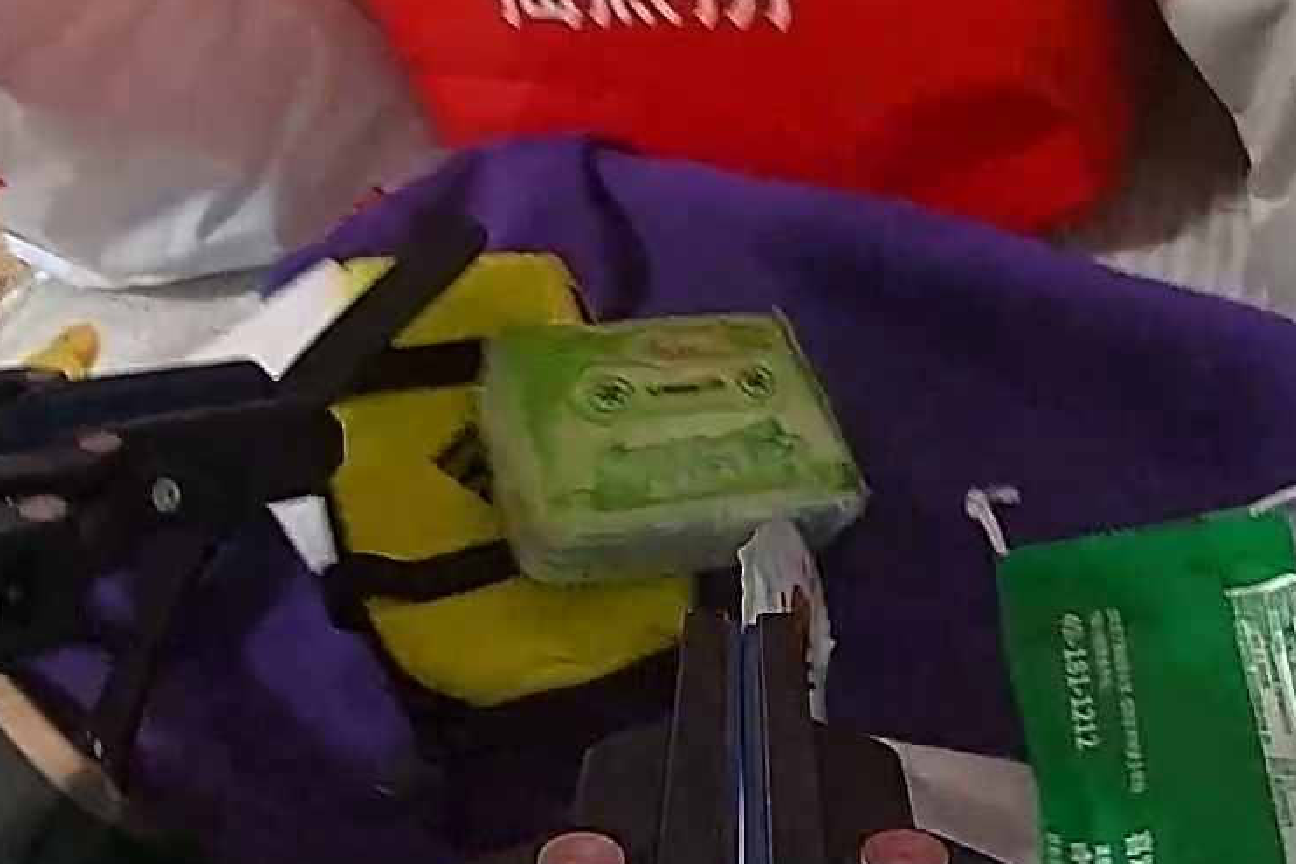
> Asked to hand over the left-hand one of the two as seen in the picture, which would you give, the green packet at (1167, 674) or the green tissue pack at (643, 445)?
The green tissue pack
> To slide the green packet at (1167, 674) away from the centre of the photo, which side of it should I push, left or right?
Left
